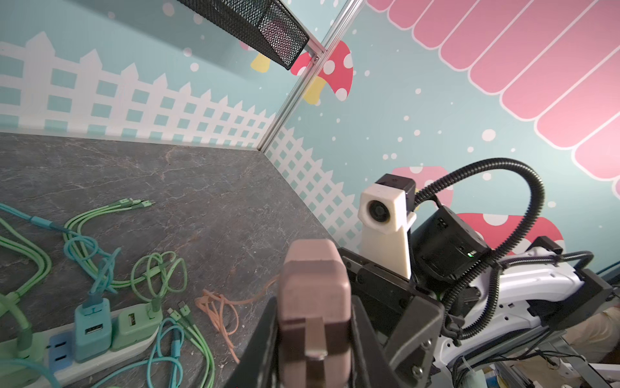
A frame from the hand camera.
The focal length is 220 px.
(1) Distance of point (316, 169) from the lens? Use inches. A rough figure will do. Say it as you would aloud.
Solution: Thirty-four inches.
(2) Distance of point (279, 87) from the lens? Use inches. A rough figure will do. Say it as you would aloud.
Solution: Thirty-two inches.
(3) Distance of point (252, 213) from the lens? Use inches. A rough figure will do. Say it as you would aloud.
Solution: Twenty-four inches.
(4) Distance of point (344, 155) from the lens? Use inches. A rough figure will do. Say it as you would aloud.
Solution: Thirty-two inches.
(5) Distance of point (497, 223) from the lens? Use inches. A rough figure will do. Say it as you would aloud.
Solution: Twenty-four inches.
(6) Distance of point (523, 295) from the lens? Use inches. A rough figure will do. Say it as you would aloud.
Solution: Thirteen inches.
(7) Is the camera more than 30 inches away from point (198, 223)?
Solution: No.
